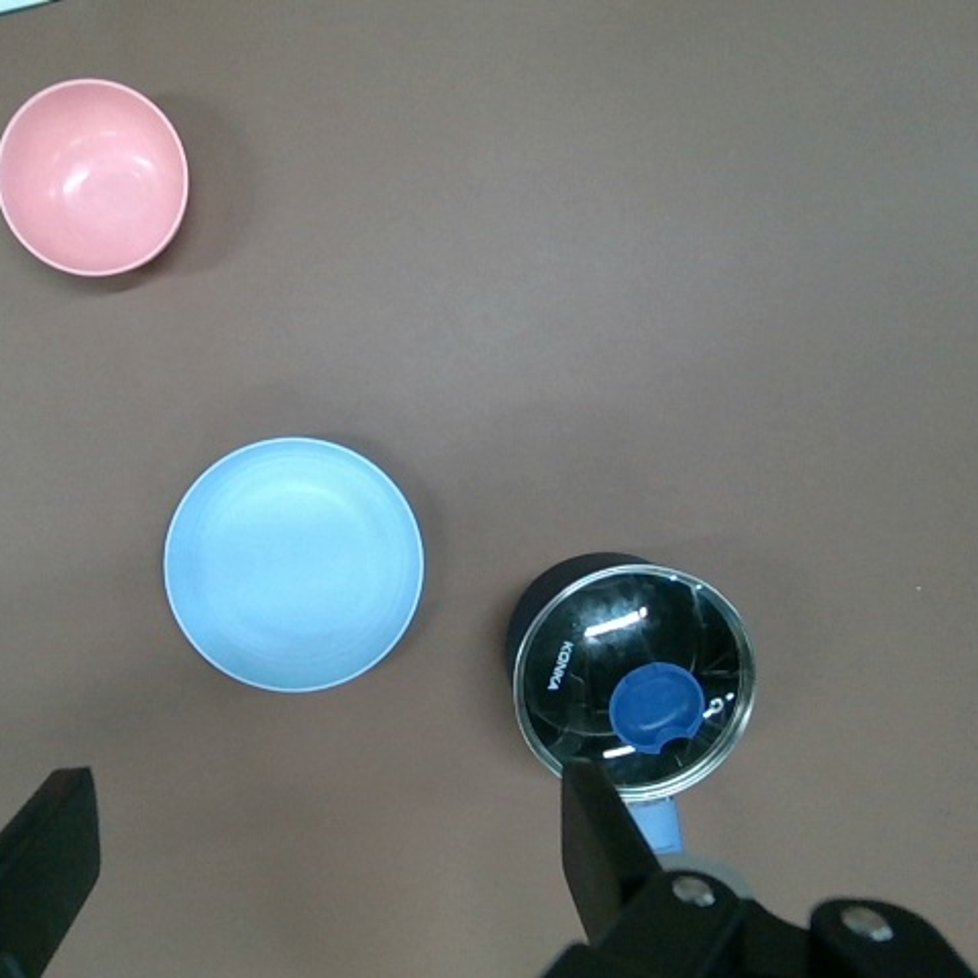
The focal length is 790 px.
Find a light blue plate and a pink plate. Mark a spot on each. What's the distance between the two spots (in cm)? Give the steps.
Light blue plate: at (292, 549), depth ≈ 63.0 cm
Pink plate: at (88, 153), depth ≈ 58.8 cm
Gap across the image ≈ 33.4 cm
Depth gap = 63.0 − 58.8 = 4.2 cm
Total distance = √(gap across the image² + depth gap²) = √(33.4² + 4.2²) = 33.7 cm
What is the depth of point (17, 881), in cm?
11.7
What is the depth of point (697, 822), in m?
0.653
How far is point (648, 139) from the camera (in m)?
0.598
